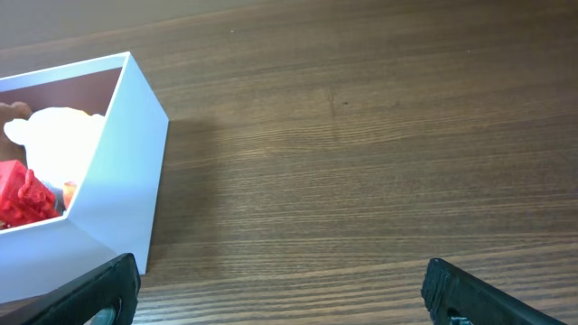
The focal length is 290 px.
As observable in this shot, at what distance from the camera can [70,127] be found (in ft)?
0.84

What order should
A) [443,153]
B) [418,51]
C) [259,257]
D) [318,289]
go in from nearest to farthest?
[318,289]
[259,257]
[443,153]
[418,51]

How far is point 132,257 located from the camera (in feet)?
0.29

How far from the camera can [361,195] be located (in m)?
0.26

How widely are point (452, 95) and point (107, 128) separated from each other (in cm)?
33.9

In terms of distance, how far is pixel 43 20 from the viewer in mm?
618

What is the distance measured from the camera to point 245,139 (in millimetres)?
319

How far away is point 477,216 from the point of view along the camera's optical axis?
0.23 meters

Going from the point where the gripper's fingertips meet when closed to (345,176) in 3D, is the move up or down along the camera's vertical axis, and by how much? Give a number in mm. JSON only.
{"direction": "up", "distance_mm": 21}

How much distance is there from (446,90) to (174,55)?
1.288 ft

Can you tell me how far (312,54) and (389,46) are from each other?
0.11 meters

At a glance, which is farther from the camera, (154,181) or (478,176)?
(154,181)

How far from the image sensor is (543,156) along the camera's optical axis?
257 mm

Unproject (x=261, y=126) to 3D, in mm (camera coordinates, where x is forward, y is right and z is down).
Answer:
(329, -28, -39)

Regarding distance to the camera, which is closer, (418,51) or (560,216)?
(560,216)

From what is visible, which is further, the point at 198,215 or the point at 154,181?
the point at 154,181

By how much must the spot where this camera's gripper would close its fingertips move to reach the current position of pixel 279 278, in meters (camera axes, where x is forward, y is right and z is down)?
(0.124, -0.005, 0.053)

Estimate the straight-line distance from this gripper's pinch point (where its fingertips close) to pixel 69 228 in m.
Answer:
0.15

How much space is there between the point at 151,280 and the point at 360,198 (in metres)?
0.18

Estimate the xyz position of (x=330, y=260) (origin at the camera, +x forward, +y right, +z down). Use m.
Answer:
(0.223, 0.033, 0.076)

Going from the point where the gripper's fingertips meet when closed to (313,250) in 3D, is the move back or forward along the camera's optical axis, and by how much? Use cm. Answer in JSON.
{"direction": "forward", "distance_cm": 13.5}

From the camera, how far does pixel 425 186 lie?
0.25 m

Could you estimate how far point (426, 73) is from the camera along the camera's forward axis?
35.4 cm

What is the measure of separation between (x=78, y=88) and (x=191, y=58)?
0.18m

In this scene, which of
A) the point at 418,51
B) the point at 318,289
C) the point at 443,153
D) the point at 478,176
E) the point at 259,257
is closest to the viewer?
the point at 318,289

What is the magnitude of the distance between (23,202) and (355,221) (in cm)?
23.9

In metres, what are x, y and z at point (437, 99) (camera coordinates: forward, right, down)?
(0.322, 0.167, -0.068)
